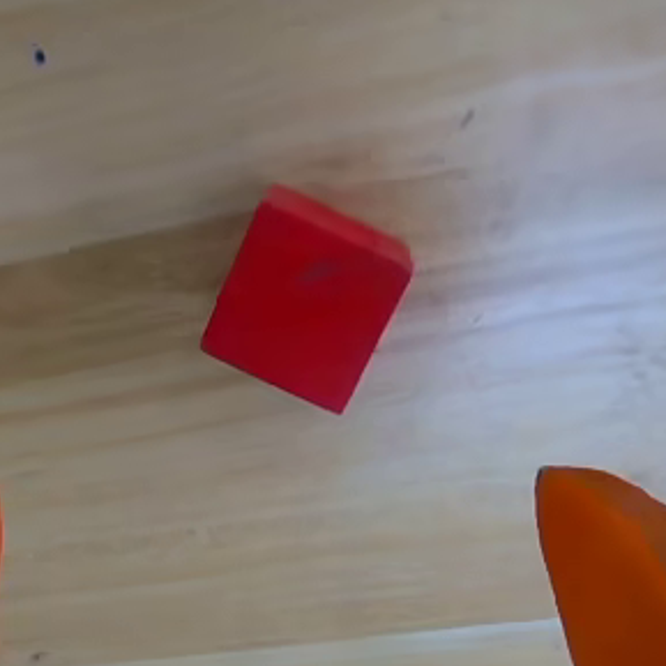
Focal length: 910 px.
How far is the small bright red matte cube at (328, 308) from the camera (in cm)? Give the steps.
True size ≈ 3.8 cm
Opposite edges: (234, 265), (380, 332)
Apparent size = sqrt((380 - 234)^2 + (332 - 265)^2) = 161 px
Distance from the camera = focal length * true size / apparent size = 910 * 3.8 / 161 = 21.5 cm
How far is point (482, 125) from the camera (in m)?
0.234
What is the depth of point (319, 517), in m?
0.282
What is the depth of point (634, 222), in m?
0.236
